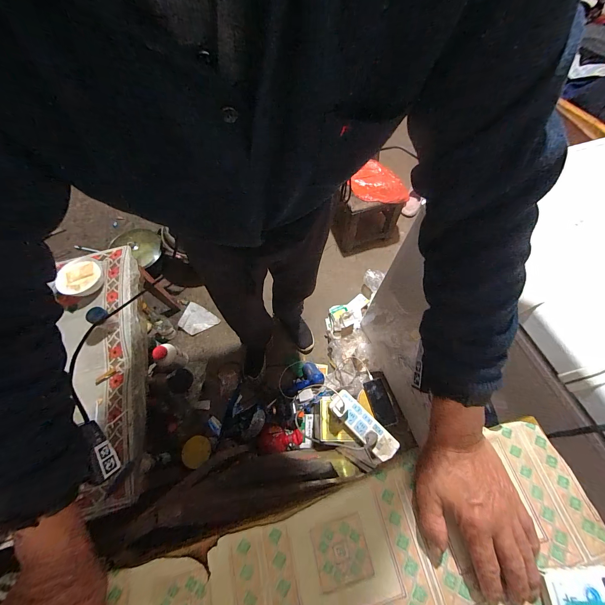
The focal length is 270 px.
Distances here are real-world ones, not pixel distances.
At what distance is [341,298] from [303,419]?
595 mm

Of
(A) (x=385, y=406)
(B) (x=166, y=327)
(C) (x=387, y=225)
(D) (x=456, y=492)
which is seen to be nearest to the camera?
(D) (x=456, y=492)

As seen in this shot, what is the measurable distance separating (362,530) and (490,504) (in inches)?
5.25

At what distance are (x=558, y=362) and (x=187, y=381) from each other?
1.106m

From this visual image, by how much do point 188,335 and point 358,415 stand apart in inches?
34.78

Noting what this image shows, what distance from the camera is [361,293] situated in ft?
4.629

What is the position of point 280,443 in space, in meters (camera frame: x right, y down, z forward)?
(-0.081, 0.534, 1.042)

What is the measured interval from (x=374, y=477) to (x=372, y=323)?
977 mm

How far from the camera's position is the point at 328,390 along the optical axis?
3.858 ft

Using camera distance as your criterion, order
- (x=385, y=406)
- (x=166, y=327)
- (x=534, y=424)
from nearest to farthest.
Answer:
1. (x=534, y=424)
2. (x=385, y=406)
3. (x=166, y=327)

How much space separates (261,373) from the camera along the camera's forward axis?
1224 mm

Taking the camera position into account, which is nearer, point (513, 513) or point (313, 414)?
point (513, 513)

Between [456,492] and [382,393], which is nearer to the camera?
[456,492]

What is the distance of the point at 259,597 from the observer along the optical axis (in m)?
0.280

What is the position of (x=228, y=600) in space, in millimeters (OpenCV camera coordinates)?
(-74, 299, 281)

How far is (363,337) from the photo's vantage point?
1.222 m

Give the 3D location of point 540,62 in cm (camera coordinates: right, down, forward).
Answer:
(14.9, -15.0, 16.5)

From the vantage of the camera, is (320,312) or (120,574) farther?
(320,312)

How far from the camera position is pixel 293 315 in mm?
1304

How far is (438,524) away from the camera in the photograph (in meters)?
0.278

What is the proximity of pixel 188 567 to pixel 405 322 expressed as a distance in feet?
4.003

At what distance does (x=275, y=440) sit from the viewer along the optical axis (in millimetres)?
1065

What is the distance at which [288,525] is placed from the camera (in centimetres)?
30.2
